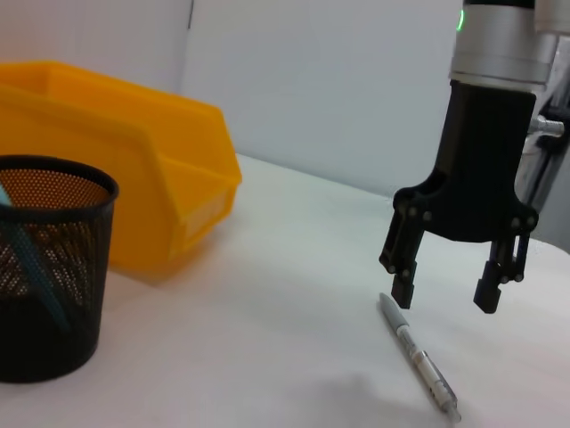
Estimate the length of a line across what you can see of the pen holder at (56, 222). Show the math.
Actual size ≈ 12.5 cm
Edges: (59, 160), (59, 375)
Apparent size = 375 − 160 = 215 px
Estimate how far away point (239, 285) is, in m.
0.45
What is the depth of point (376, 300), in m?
0.47
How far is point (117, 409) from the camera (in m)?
0.29
